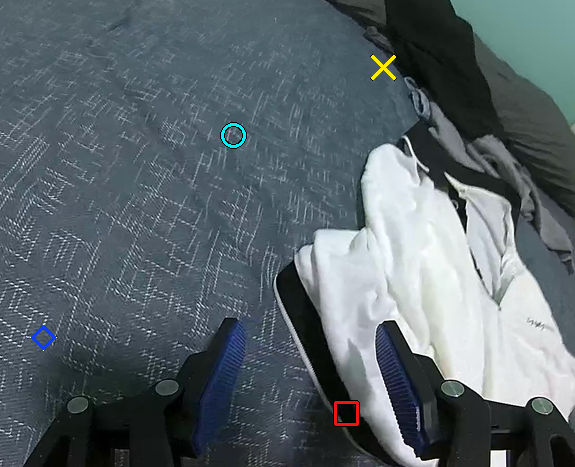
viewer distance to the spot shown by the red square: 5.6 inches
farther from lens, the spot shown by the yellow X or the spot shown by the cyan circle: the spot shown by the yellow X
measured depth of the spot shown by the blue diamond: 3.6 inches
